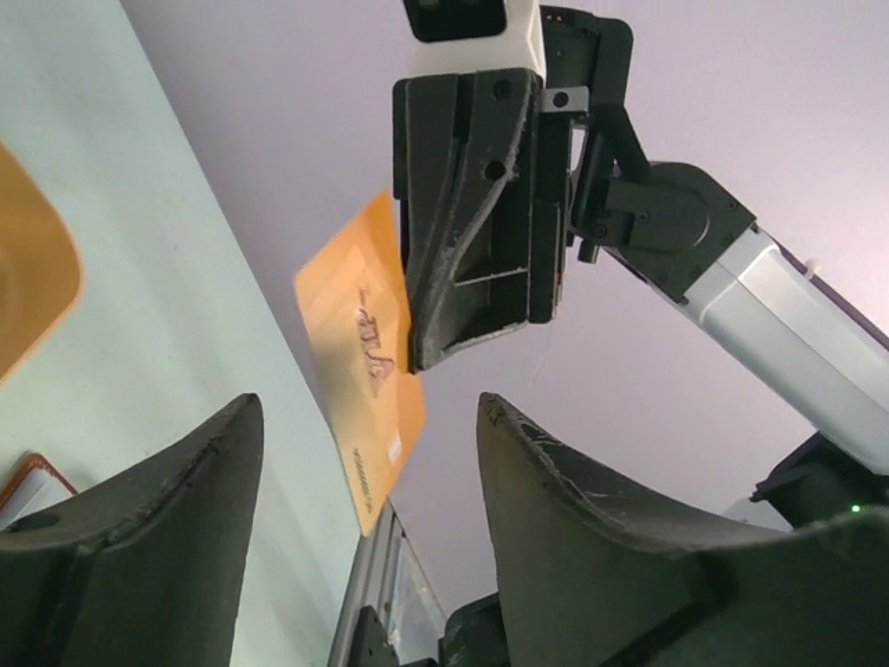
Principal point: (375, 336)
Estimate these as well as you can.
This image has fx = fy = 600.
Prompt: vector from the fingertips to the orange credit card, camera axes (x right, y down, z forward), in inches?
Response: (-0.2, -1.2, 0.0)

